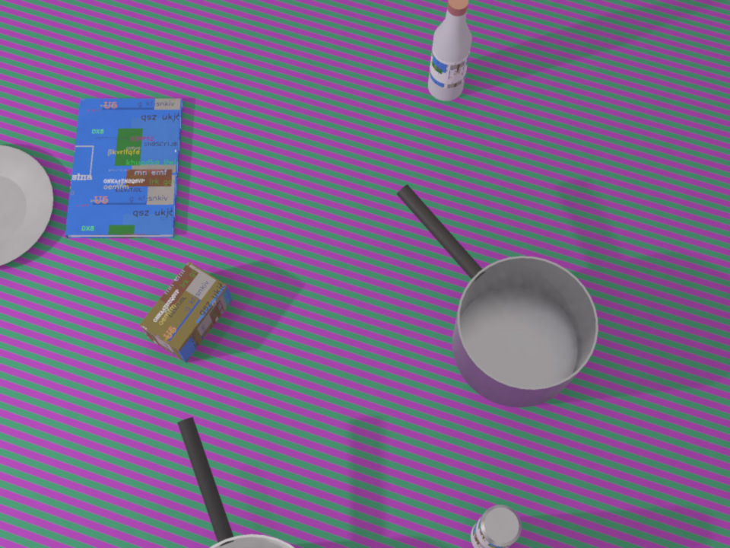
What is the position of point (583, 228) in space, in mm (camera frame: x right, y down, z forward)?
(350, -72, 1594)

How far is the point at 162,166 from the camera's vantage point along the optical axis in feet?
5.30

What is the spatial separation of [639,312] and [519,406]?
24.7 centimetres

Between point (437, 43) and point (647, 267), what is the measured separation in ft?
1.58

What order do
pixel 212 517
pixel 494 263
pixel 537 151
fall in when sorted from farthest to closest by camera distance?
1. pixel 537 151
2. pixel 494 263
3. pixel 212 517

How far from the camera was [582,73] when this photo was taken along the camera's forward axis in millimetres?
1701

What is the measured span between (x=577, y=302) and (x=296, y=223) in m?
0.46

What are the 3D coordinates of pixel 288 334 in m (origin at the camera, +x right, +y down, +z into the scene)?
(-0.117, 0.093, 1.526)

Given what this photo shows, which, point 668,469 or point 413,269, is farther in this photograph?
point 413,269

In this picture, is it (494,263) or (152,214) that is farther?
(152,214)

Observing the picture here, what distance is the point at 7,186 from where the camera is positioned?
5.283 ft

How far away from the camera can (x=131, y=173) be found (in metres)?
1.61

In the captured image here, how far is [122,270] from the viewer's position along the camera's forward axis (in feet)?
5.13

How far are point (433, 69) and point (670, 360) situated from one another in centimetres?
59.1

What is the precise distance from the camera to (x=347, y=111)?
1.67 m

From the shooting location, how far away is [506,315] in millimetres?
1535

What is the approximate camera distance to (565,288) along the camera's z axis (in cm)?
148.2
